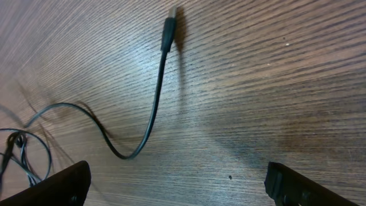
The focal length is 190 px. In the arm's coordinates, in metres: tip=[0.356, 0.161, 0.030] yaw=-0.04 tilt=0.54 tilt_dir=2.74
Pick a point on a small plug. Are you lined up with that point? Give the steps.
Small plug: pixel (169, 26)
Where the gripper would land: (210, 139)
Gap right in the image: about -0.029 m
Gap up in the image: about 0.076 m
Image right, in the arm's axes = (cos(yaw), sin(yaw)) = (cos(-0.04), sin(-0.04)) = (0.999, -0.040)
Image up, in the arm's axes = (-sin(yaw), cos(yaw)) = (0.040, 0.999)
Move = gap right * image right + gap up * image up = -0.029 * (0.999, -0.040) + 0.076 * (0.040, 0.999) = (-0.026, 0.077) m
New position = tip + move = (0.356, 0.161) + (-0.026, 0.077) = (0.330, 0.238) m
Distance to move = sqrt((-0.026)^2 + 0.077^2) = 0.081 m
Lined up (within 0.02 m)? 0.081 >= 0.02, so no
